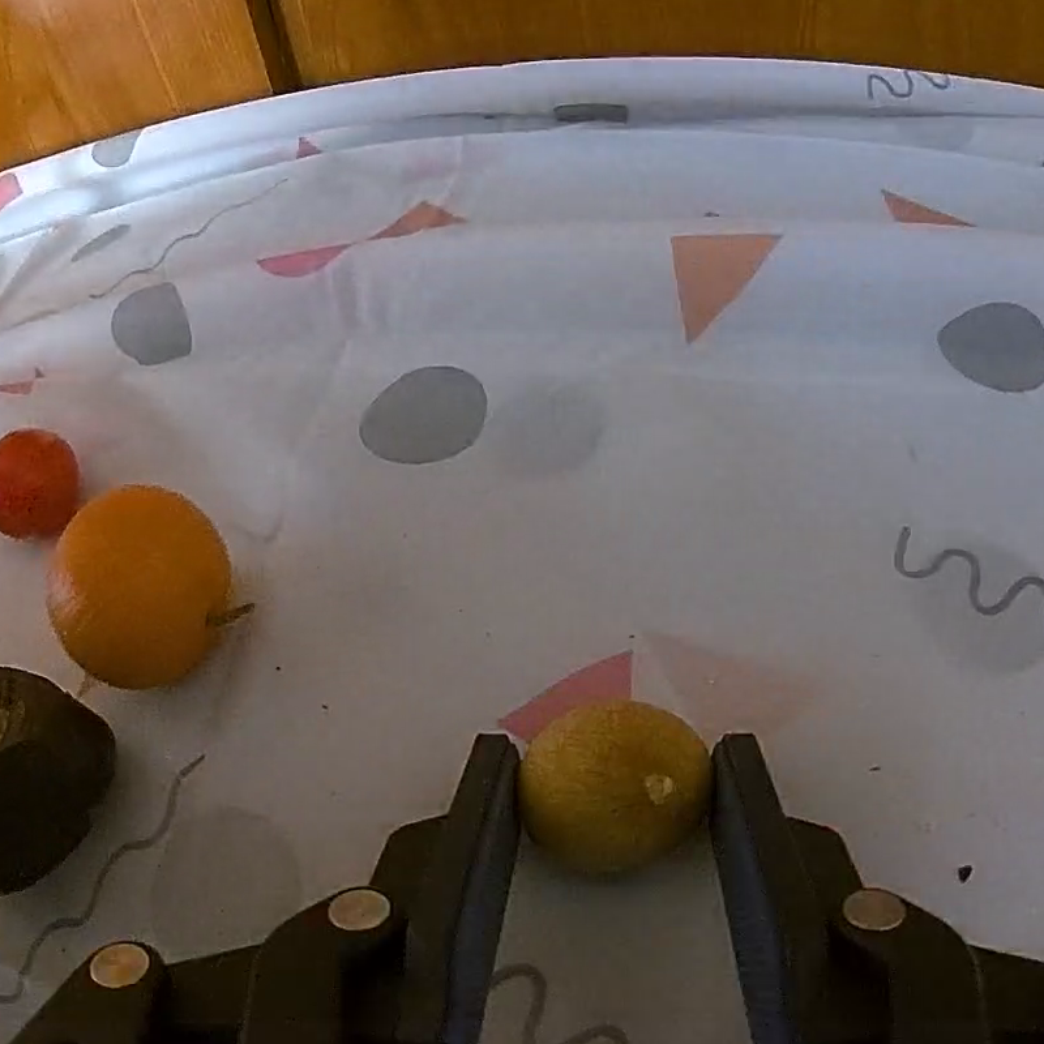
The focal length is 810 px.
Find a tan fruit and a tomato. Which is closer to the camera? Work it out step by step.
Tan fruit: at (612, 783), depth ≈ 10.7 cm
Tomato: at (31, 471), depth ≈ 16.1 cm
Depths: 10.7 < 16.1
Closer: tan fruit
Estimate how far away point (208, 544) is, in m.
0.136
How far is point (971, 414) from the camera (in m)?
0.168
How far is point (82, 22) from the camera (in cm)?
26.8
